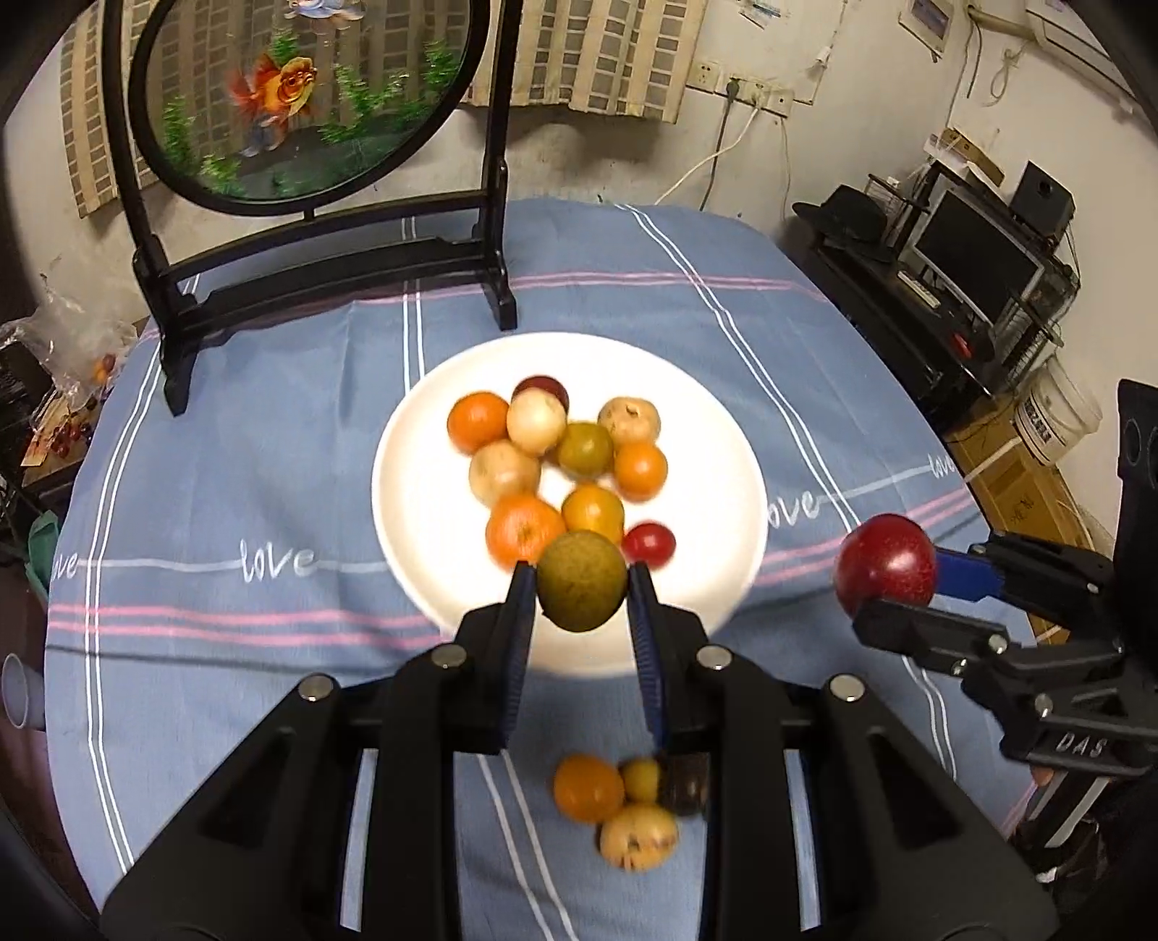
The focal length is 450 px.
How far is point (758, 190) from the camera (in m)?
1.042
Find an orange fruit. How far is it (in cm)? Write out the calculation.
Position in the image: (525, 524)
Edges: (493, 558), (544, 501)
Span in pixels = sqrt((544 - 493)^2 + (558 - 501)^2) = 76 px
Real span: about 4.2 cm
Depth = focal length * real span / span in pixels = 450 * 4.2 / 76 = 24.9 cm
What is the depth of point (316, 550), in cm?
24.2
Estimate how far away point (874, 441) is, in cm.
36.7
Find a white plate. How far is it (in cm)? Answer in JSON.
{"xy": [428, 517], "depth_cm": 26.2}
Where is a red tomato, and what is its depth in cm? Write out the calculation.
Position in the image: (649, 543)
Edges: (623, 536), (674, 551)
Span in pixels = sqrt((674 - 623)^2 + (551 - 536)^2) = 53 px
Real span: about 3.2 cm
Depth = focal length * real span / span in pixels = 450 * 3.2 / 53 = 27.2 cm
